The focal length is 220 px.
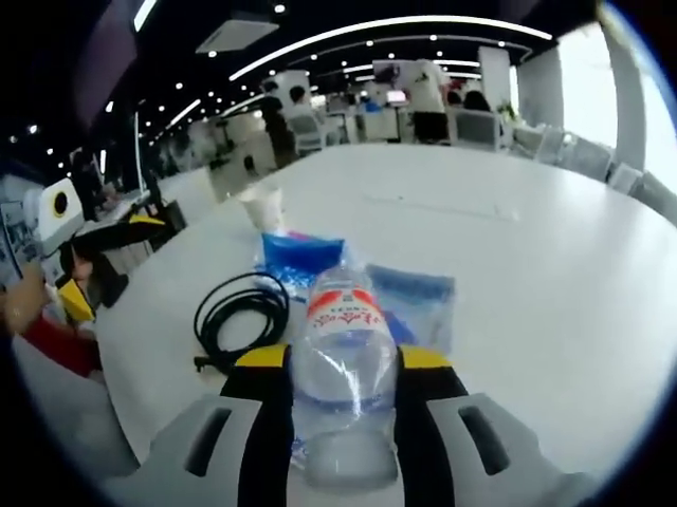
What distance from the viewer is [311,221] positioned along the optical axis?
40.2 centimetres

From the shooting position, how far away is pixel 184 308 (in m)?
0.26

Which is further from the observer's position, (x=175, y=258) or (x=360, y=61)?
(x=360, y=61)

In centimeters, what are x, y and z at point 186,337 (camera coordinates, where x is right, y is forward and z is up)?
(-19.5, 21.4, -11.0)

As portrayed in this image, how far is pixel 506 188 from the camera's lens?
41.9 cm

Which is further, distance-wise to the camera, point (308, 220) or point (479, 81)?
point (479, 81)

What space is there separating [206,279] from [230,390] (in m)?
0.30

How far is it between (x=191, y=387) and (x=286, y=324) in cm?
13.1

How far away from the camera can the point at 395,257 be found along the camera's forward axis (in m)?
0.29

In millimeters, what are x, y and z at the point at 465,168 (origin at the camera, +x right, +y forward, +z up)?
(360, 556, 237)

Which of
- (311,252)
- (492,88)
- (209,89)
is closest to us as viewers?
(311,252)

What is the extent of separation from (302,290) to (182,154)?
215.17 inches

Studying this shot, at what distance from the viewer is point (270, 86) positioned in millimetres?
2650

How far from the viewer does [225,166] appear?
14.115 feet

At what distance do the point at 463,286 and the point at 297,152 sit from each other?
299.8 centimetres

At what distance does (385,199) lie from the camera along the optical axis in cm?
43.6

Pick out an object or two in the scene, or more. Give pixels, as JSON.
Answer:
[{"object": "clear blue pouch", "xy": [418, 297]}]

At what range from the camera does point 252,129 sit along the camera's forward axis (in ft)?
13.96
